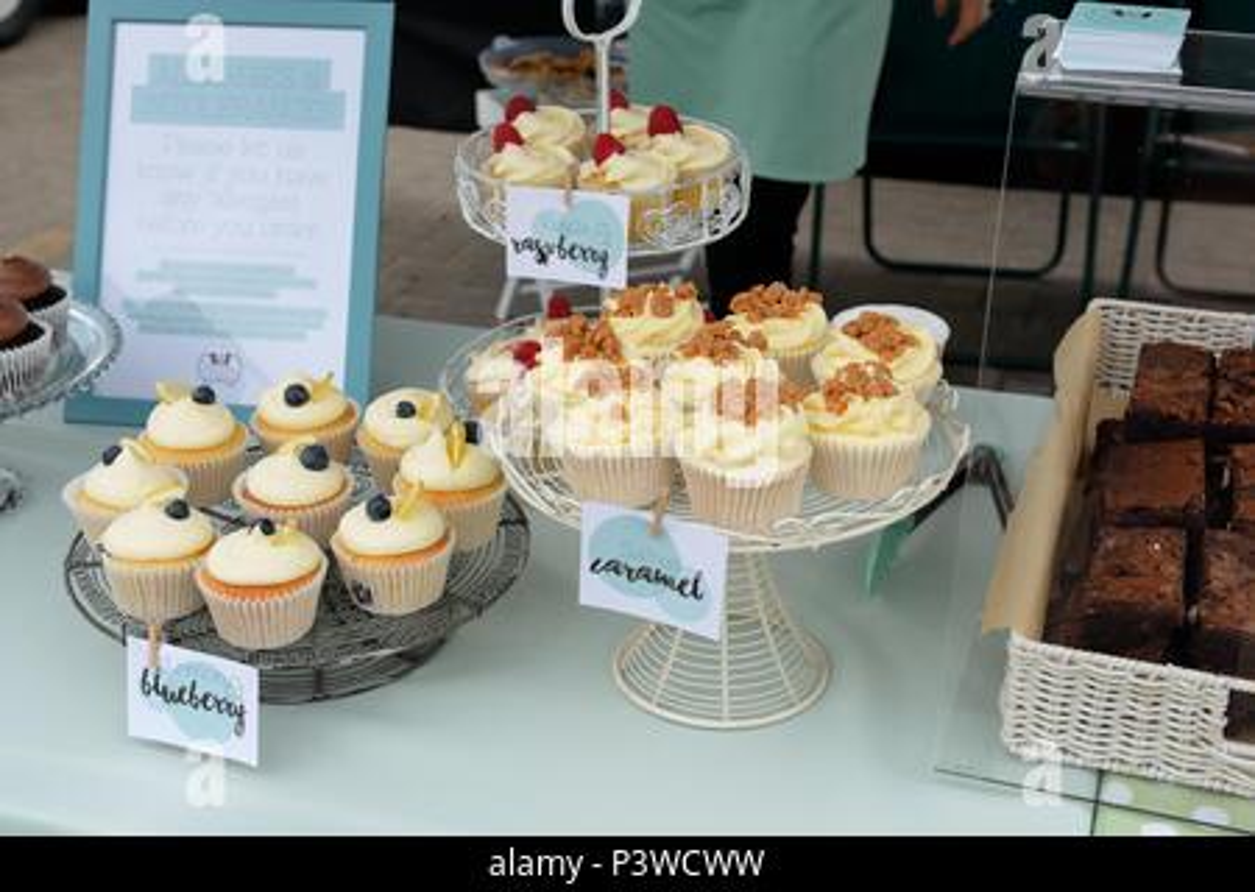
Where along the depth axis is the cupcake located at x=746, y=455, counting from the camera? Answer in a sentence. The depth is 1.37 m.
Could you estimate how far the point at x=1089, y=712 is from the camera? Tell me briefly. Looks like 1.33 m.
From the camera, how far is the chocolate brownie located at x=1128, y=595? Answer in a sentence. I'd estimate 1.38 m.
What's the depth of the round serving plate located at x=338, y=617 in this frame? Answer in a sentence. Its depth is about 1.45 m.
From the blueberry cupcake located at x=157, y=558, how far is the label card located at x=653, y=570? Tell me briefly. Around 0.27 m.
What's the depth to the wire cake stand located at x=754, y=600? Answer in a sentence. Its depth is about 1.47 m.
